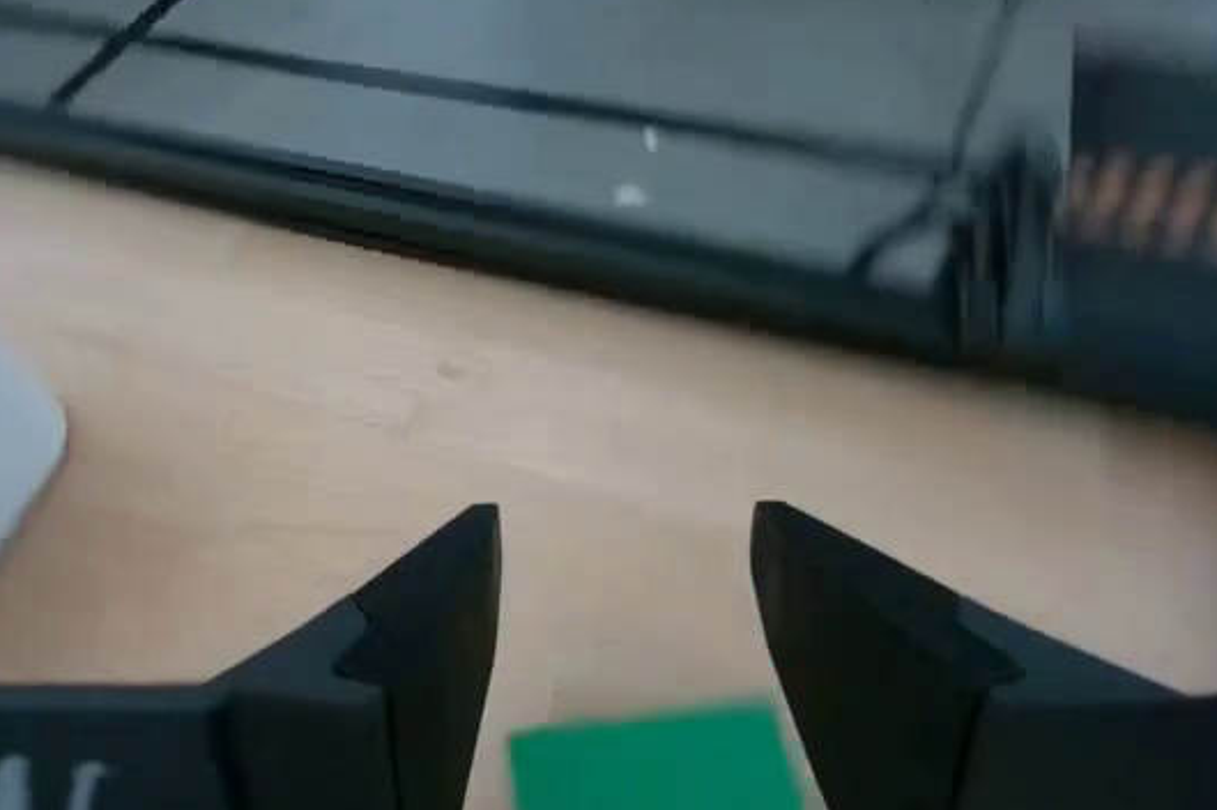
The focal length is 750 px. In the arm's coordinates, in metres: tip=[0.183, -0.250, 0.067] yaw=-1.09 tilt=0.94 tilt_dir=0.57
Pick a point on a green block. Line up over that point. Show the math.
Green block: at (652, 765)
Spot straight below the gripper: (634, 656)
Offset right in the image ≈ 0.002 m
Offset up in the image ≈ -0.022 m
Image right, in the arm's axes = (cos(yaw), sin(yaw)) = (cos(-1.09), sin(-1.09)) = (0.462, -0.887)
Image up, in the arm's axes = (-sin(yaw), cos(yaw)) = (0.887, 0.462)
Move = offset right × image right + offset up × image up = 0.002 × (0.462, -0.887) + (-0.022) × (0.887, 0.462) = (-0.019, -0.012) m
Goal = tip + move = (0.183, -0.250) + (-0.019, -0.012) = (0.164, -0.262) m
Distance to move = √((-0.019)² + (-0.012)²) = 0.022 m
Lined up before moving (within 0.02 m)? 0.022 ≥ 0.02, so no
